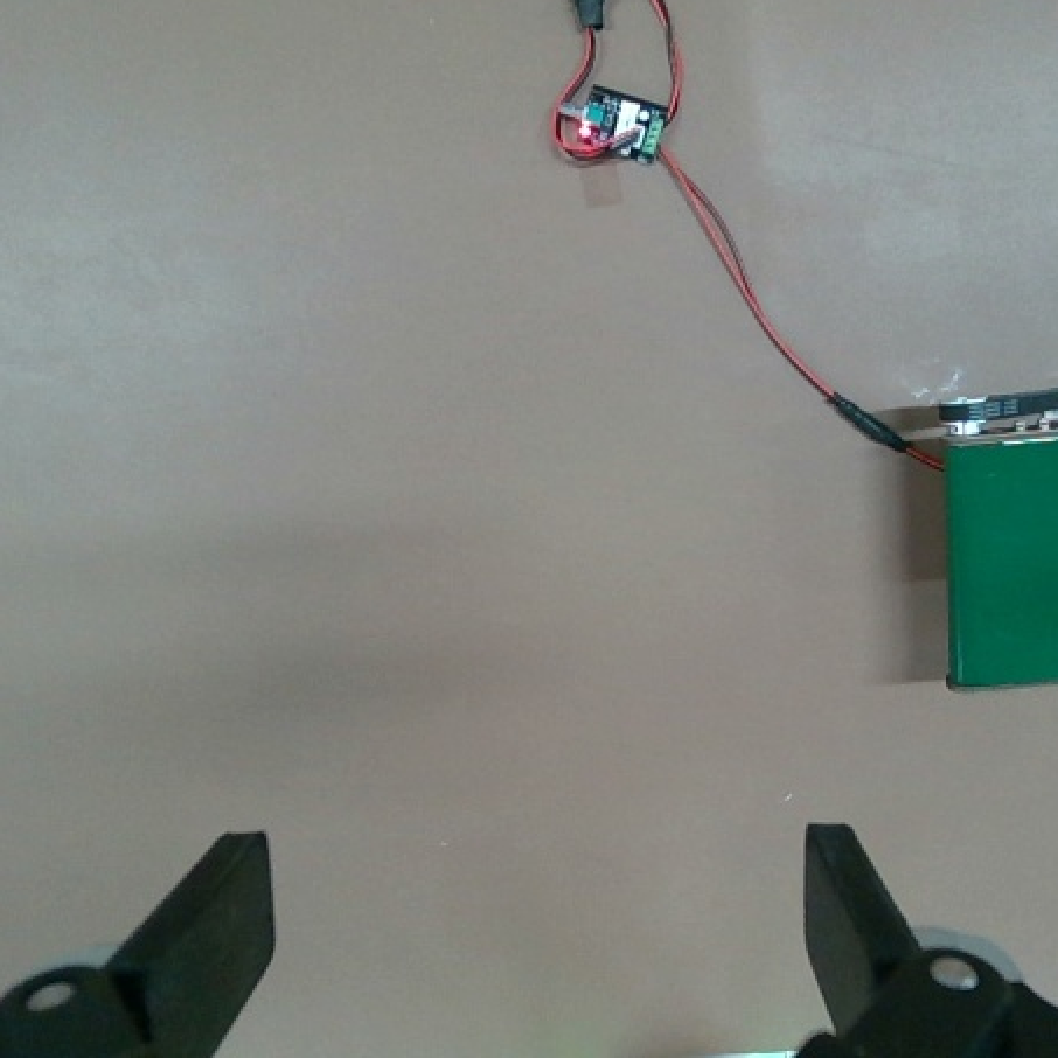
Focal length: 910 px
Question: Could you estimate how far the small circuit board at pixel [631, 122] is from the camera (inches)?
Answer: 21.8 in

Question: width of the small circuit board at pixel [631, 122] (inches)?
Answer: 1.4 in

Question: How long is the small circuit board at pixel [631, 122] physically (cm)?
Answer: 5.0 cm

